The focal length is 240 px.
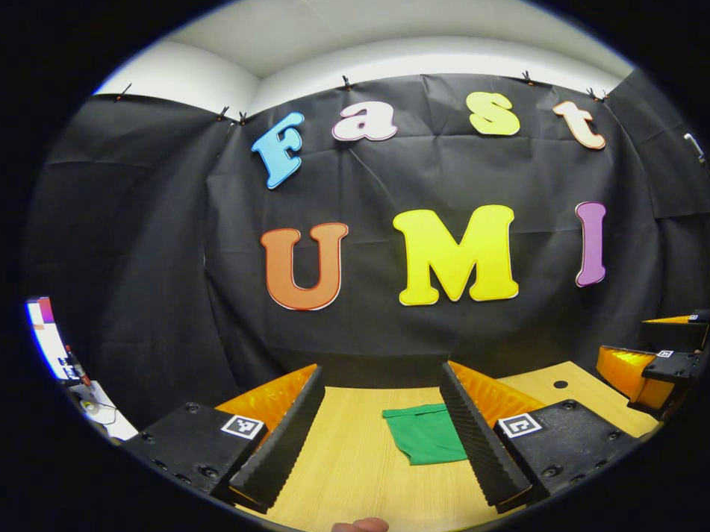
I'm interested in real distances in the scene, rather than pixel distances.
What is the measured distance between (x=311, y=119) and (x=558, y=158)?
390mm

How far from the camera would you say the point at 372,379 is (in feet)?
1.14

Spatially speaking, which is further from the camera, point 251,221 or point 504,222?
point 251,221

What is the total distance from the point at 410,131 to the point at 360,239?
0.20 metres

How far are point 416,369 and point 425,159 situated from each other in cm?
35.1

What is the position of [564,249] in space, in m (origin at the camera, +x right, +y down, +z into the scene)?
(0.268, -0.026, 0.219)

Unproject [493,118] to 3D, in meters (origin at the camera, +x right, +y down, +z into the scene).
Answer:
(0.179, -0.235, 0.226)

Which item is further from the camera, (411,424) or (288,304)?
(288,304)

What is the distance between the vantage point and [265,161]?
0.36 m

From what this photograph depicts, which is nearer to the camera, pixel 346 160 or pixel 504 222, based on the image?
pixel 504 222

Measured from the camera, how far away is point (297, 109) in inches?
13.65

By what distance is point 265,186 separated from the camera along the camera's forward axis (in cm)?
37.1

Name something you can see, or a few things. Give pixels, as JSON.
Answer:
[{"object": "table", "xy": [352, 474]}]

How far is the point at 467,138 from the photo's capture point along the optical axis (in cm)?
25.7

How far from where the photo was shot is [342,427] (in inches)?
10.64

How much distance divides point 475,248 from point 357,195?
0.19m

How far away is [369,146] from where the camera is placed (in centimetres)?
31.9

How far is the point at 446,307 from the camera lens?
0.29 meters
